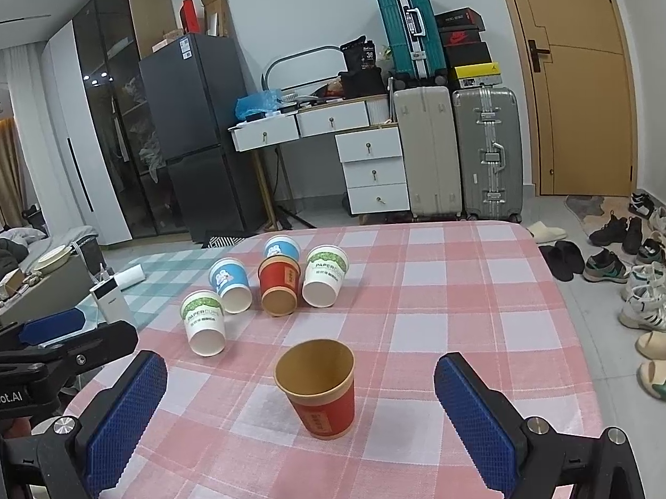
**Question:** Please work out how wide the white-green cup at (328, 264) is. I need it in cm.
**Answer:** 6.4 centimetres

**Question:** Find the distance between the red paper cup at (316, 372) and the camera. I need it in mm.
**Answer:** 328 millimetres

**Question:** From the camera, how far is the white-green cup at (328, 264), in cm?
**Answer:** 55.2 centimetres

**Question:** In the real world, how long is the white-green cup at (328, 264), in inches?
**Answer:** 4.4 inches

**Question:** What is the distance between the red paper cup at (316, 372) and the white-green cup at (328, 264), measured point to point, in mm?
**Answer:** 252 millimetres

